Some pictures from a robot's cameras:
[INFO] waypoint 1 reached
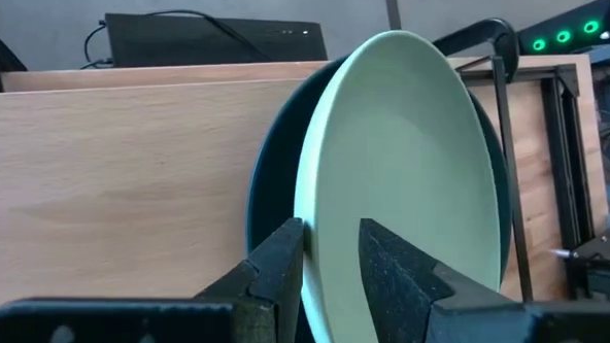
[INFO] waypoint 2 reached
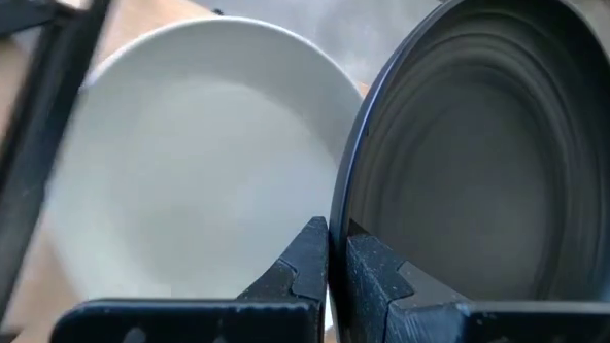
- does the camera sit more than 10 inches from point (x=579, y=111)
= No
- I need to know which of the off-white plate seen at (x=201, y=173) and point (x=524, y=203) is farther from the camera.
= off-white plate seen at (x=201, y=173)
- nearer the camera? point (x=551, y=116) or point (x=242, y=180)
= point (x=551, y=116)
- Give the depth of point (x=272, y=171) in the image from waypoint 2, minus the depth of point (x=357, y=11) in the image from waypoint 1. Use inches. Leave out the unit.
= -48.6
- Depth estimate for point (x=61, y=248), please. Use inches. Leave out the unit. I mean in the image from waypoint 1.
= 5.8
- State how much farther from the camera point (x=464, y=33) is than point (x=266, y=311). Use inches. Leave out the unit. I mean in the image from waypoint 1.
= 18.9
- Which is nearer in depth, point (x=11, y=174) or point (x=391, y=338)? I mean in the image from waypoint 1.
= point (x=391, y=338)
